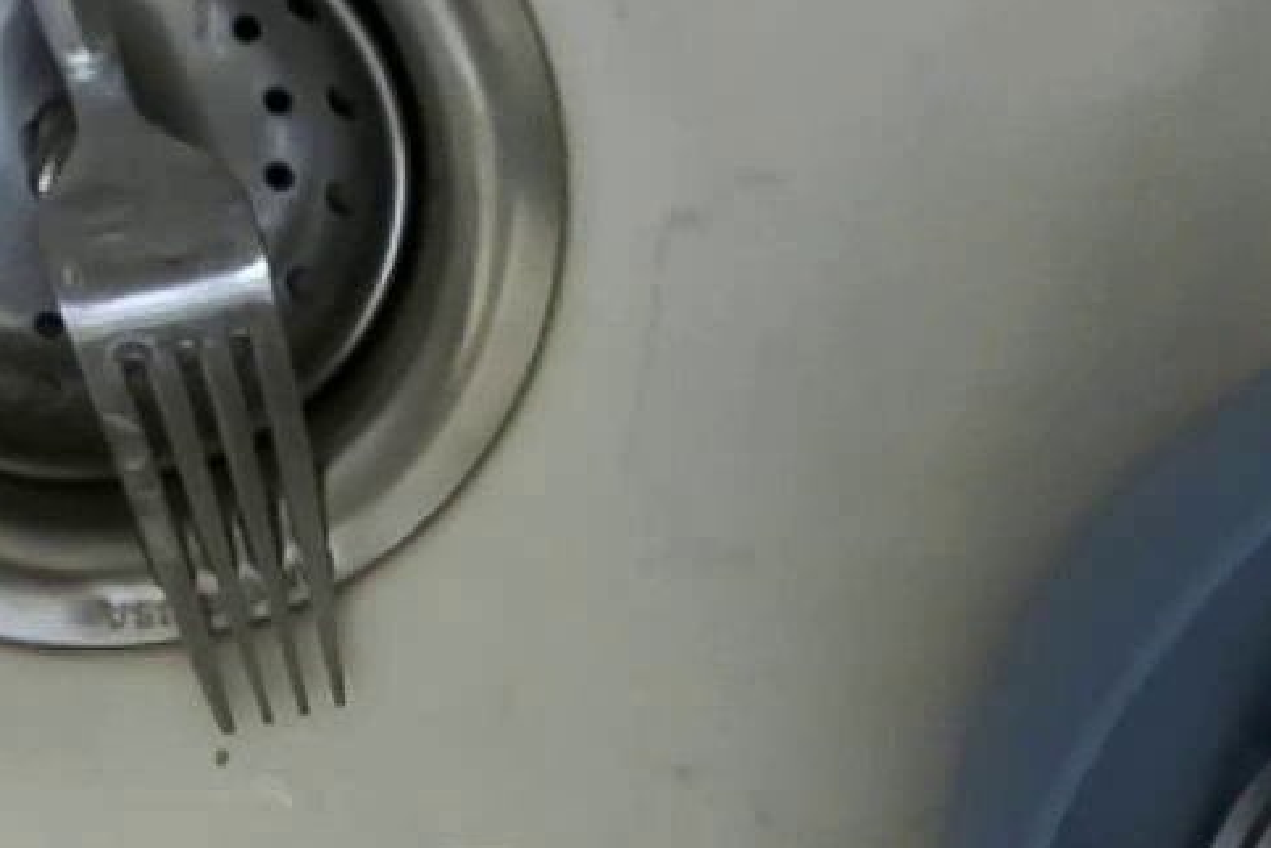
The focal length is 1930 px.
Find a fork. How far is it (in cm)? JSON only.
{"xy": [151, 233], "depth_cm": 23.2}
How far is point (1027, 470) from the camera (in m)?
0.276
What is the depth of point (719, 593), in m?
0.271
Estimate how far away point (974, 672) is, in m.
0.287
